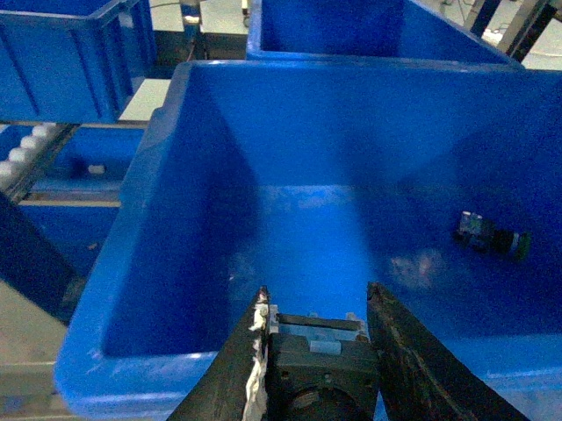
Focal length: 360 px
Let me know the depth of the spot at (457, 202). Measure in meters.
0.490 m from the camera.
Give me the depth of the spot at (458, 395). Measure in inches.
Roughly 2.4 in from the viewpoint.
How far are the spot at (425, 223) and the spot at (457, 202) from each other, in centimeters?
Somewhere around 7.2 cm.
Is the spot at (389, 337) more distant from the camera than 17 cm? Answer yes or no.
No
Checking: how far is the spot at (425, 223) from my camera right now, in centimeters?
I'd estimate 45.8 cm.
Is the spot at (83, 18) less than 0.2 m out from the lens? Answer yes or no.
No
